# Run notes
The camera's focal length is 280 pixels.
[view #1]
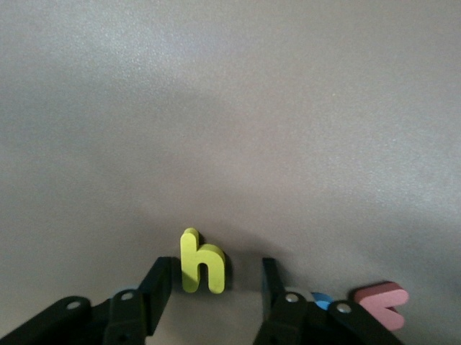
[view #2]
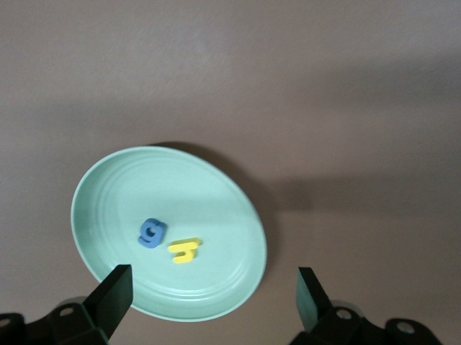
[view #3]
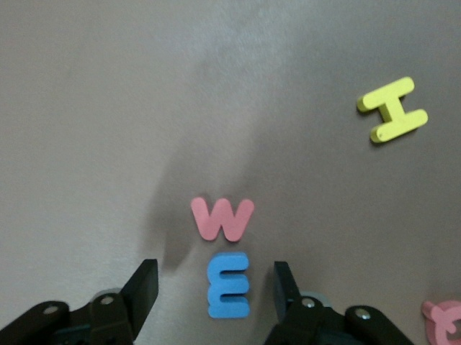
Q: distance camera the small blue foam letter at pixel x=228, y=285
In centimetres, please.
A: 16.0cm
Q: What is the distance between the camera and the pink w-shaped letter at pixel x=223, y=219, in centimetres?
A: 15.9cm
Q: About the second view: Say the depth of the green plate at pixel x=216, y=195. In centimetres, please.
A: 26.7cm
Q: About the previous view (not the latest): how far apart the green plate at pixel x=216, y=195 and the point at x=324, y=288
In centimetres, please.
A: 15.0cm
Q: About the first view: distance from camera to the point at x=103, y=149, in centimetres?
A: 15.0cm
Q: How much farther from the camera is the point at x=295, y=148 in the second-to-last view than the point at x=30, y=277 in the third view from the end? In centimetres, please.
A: 8.1cm
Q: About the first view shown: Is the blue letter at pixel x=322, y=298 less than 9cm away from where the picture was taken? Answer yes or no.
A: no
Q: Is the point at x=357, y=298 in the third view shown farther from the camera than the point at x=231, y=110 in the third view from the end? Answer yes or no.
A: yes
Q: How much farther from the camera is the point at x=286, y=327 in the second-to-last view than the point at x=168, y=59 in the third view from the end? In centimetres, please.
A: 17.4cm
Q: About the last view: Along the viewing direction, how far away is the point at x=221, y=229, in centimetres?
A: 16.6cm
